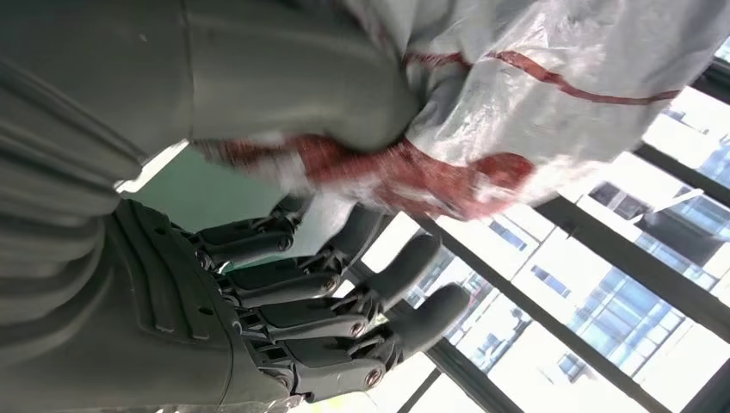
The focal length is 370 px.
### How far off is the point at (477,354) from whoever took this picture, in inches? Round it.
Its depth is about 95 inches.

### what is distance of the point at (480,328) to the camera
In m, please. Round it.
About 2.44 meters.

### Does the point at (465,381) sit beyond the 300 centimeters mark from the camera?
No.

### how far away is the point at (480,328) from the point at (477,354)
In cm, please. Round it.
17 centimeters

